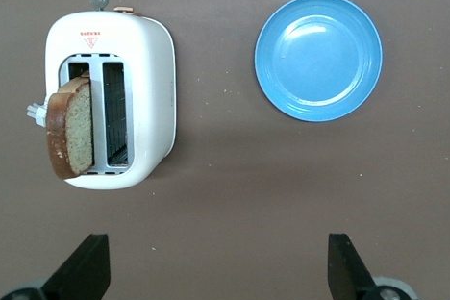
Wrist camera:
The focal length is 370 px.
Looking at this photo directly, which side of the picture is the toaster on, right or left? Left.
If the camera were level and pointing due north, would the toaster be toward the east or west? West.
